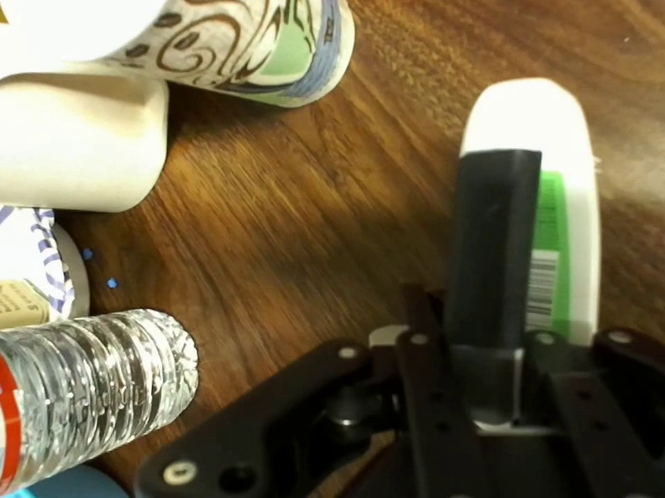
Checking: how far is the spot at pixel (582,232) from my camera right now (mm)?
139 mm

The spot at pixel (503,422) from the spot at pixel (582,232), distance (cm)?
5.7 cm

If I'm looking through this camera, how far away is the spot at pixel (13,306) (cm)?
30.6 cm

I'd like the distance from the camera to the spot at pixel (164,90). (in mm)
262 mm

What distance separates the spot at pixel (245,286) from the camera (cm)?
26.6 cm

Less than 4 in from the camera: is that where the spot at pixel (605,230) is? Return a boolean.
false

